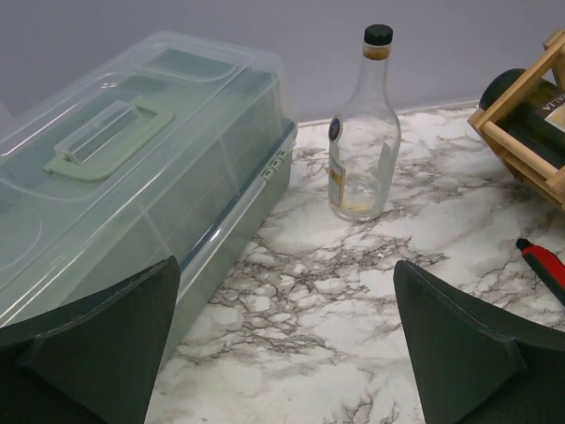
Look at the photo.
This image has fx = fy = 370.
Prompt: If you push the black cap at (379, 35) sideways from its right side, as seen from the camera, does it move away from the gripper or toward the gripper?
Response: toward the gripper

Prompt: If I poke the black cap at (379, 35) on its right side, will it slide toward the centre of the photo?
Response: yes

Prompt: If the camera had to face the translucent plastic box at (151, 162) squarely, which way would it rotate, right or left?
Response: left

